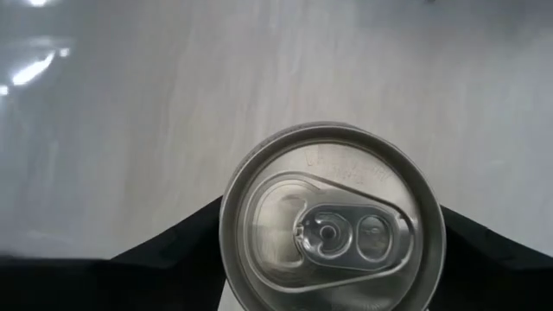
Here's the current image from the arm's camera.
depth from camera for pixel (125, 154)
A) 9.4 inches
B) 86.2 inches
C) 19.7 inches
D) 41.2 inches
A
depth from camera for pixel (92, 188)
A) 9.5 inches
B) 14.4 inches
A
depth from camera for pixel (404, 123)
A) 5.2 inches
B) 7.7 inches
B
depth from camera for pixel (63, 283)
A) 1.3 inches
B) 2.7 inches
A
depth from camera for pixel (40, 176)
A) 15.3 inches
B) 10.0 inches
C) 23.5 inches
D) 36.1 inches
B
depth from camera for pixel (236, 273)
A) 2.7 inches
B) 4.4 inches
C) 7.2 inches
A
